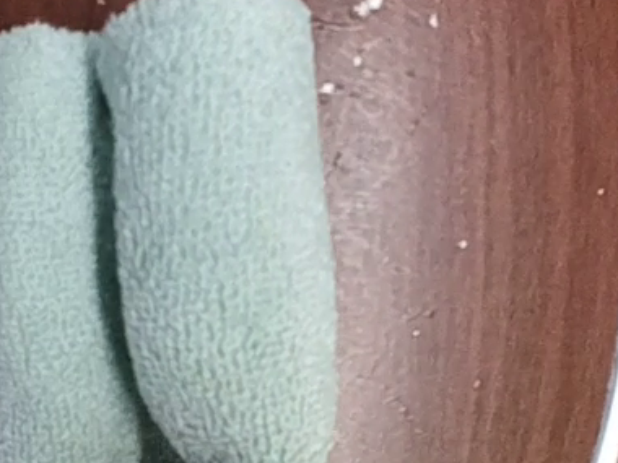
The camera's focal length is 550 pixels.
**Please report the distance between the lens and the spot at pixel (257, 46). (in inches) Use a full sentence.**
The spot at pixel (257, 46) is at a depth of 2.7in.

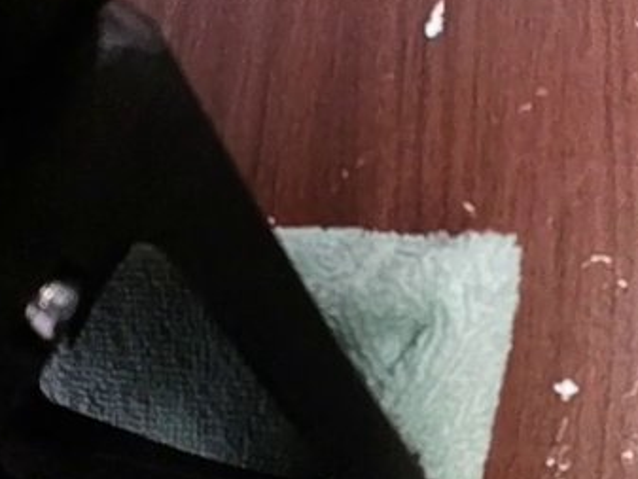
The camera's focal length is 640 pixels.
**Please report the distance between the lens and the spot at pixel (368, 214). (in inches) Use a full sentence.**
The spot at pixel (368, 214) is at a depth of 4.6in.

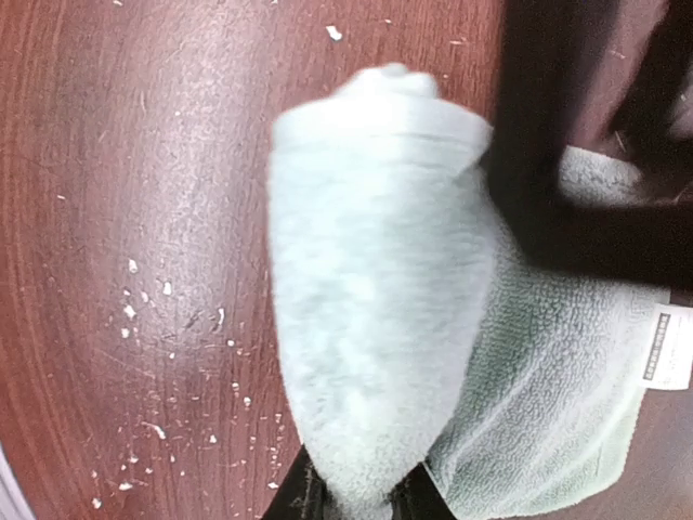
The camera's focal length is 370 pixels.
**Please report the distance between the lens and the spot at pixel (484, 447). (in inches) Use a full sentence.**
The spot at pixel (484, 447) is at a depth of 4.1in.

